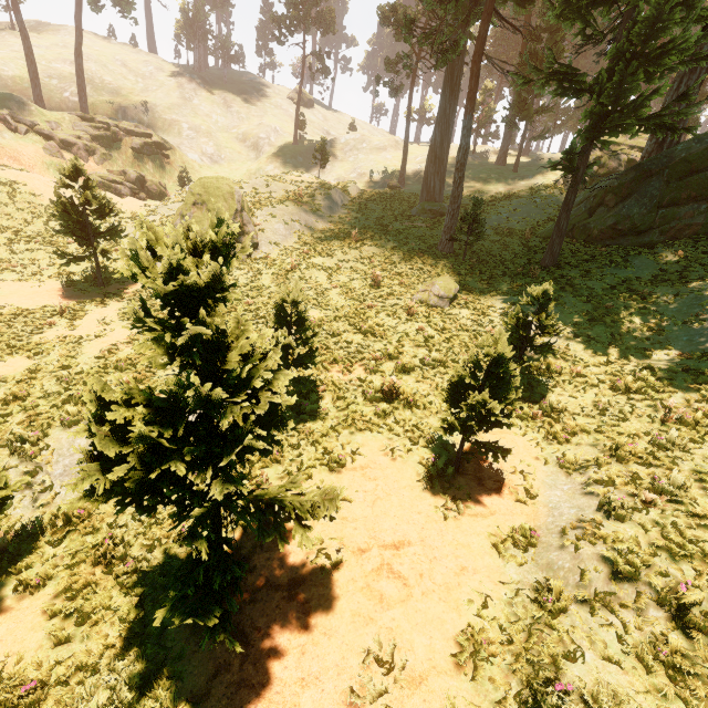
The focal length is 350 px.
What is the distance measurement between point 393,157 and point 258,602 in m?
50.9

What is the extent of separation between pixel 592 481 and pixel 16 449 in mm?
13826

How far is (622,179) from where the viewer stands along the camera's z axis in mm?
20062

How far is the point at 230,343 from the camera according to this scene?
5199 millimetres

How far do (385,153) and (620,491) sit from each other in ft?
170

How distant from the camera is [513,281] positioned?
719 inches

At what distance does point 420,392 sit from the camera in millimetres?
11305

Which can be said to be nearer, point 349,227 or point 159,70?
point 349,227

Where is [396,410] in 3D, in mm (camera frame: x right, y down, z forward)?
(1277, 1709, 10617)

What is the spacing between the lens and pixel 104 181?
3384cm

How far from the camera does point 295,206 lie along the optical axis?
82.4ft

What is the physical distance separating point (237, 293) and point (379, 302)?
13.1m

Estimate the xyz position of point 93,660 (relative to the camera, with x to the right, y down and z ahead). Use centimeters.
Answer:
(-391, 461, 532)

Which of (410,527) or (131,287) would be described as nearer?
(410,527)

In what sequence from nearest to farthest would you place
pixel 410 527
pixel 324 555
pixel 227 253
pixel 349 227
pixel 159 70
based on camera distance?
1. pixel 227 253
2. pixel 324 555
3. pixel 410 527
4. pixel 349 227
5. pixel 159 70

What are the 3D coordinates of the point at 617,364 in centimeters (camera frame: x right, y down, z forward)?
(902, 36, 1210)

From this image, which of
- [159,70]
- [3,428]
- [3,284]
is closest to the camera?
[3,428]

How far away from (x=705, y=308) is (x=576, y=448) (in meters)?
8.96

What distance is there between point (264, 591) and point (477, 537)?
4242 millimetres

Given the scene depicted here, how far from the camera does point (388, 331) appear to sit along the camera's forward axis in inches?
557

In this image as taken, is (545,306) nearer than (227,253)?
No

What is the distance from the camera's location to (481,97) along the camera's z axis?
158 feet

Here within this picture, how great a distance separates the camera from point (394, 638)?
18.4ft
